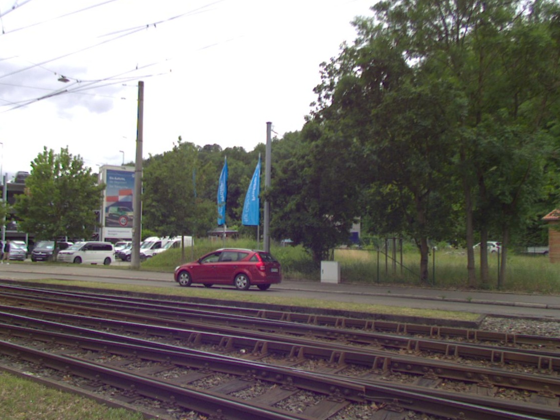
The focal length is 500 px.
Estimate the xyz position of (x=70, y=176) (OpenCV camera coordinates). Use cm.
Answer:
(-1472, -233, 3386)

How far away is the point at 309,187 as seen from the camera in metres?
23.8

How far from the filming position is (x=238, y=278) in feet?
59.3

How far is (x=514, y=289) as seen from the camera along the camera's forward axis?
794 inches

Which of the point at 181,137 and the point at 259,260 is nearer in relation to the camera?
the point at 259,260

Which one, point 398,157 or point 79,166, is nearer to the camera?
point 398,157

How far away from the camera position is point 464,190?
2305 cm

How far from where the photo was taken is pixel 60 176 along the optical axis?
112ft

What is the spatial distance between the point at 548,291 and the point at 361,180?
7.62 metres

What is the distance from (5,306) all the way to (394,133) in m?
14.4

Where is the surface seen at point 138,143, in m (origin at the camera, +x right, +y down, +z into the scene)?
(-8.61, -3.91, 29.74)

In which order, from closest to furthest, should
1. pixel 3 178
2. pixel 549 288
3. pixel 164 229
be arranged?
pixel 549 288, pixel 164 229, pixel 3 178

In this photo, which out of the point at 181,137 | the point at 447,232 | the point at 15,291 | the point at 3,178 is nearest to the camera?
the point at 15,291

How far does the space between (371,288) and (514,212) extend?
19.7ft

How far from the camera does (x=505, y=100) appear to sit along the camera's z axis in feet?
59.7

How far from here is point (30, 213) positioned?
32973mm

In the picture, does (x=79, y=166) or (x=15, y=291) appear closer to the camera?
(x=15, y=291)

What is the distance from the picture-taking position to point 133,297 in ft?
45.8

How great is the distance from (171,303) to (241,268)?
585cm

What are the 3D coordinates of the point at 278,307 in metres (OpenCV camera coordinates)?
(-0.06, 2.26, 12.08)

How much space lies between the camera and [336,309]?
11.5m

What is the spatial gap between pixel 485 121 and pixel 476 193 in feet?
9.42

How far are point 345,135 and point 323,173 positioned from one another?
132 inches
